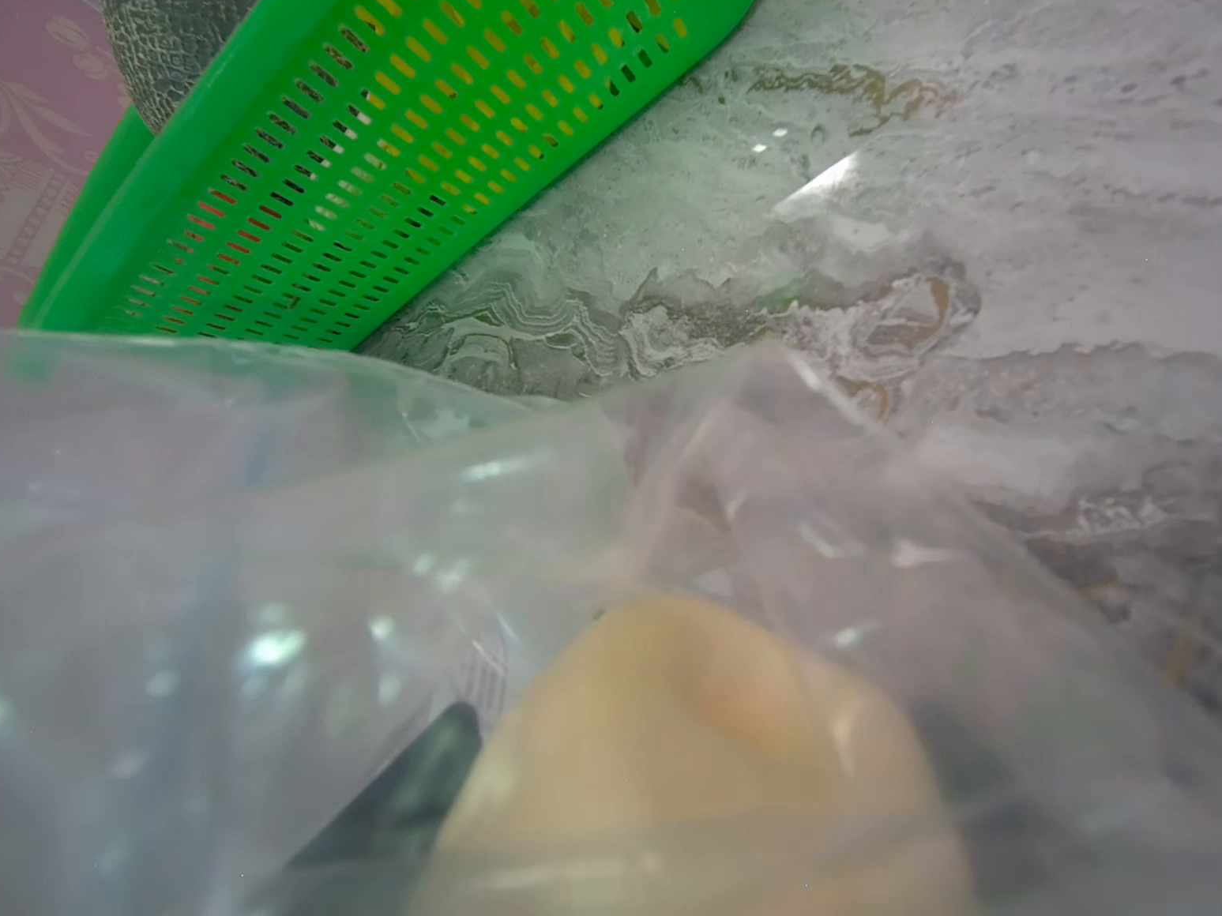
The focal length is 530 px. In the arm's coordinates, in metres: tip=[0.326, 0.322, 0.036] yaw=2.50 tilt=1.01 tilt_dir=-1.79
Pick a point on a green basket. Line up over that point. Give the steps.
Green basket: at (399, 98)
Spot straight below the gripper: (755, 728)
Error right in the image: about -0.080 m
Error up in the image: about 0.164 m
Image right, in the arm's axes = (cos(yaw), sin(yaw)) = (cos(2.50), sin(2.50)) = (-0.801, 0.598)
Image up, in the arm's axes = (-sin(yaw), cos(yaw)) = (-0.598, -0.801)
Move = error right * image right + error up * image up = -0.080 * (-0.801, 0.598) + 0.164 * (-0.598, -0.801) = (-0.034, -0.179) m
New position = tip + move = (0.326, 0.322) + (-0.034, -0.179) = (0.292, 0.143) m
Distance to move = sqrt((-0.034)^2 + (-0.179)^2) = 0.182 m
Lined up to begin with (within 0.02 m)? 0.182 >= 0.02, so no
